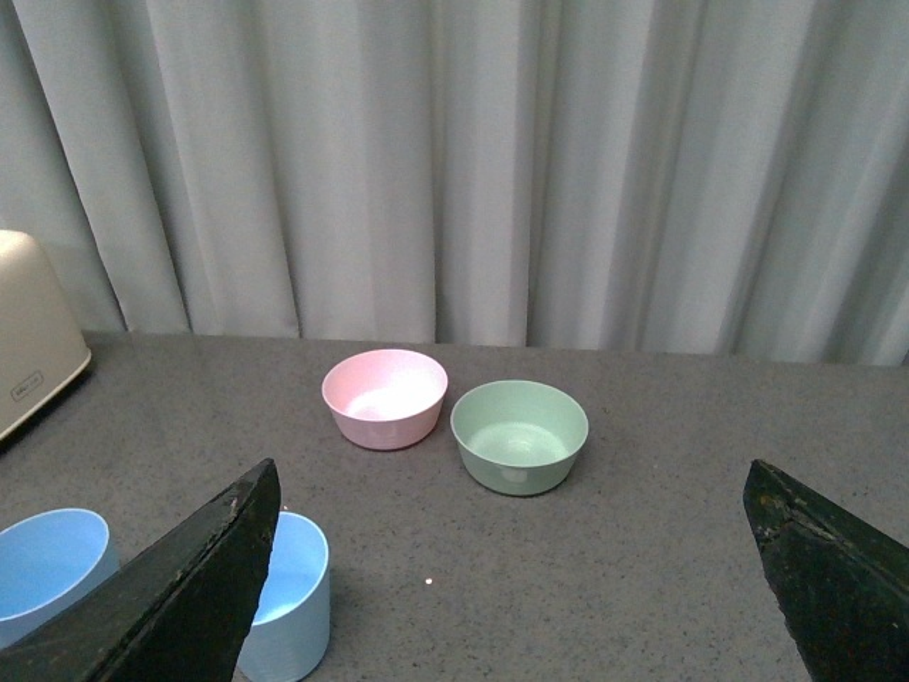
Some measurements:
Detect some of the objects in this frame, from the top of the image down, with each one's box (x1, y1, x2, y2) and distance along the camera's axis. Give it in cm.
cream toaster: [0, 230, 91, 440], 57.0 cm
pink bowl: [322, 350, 447, 450], 59.1 cm
green bowl: [450, 381, 589, 496], 53.4 cm
light blue cup: [0, 509, 119, 648], 35.6 cm
light blue cup: [237, 512, 330, 682], 30.9 cm

